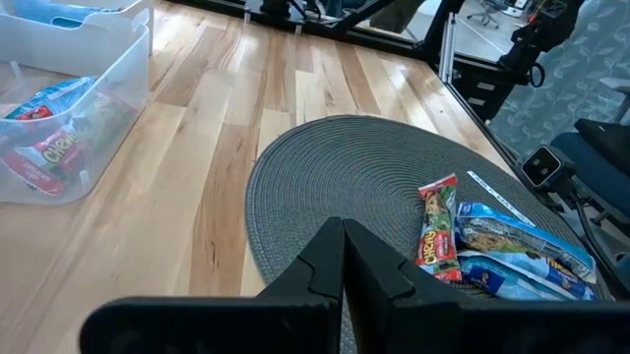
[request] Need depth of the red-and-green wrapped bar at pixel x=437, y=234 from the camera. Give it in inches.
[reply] Approx. 10.9 inches.
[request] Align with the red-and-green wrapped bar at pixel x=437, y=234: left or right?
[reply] Right.
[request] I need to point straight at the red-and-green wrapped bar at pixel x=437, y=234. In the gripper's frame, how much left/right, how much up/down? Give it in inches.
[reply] Right 3.7 inches, then down 3.3 inches.
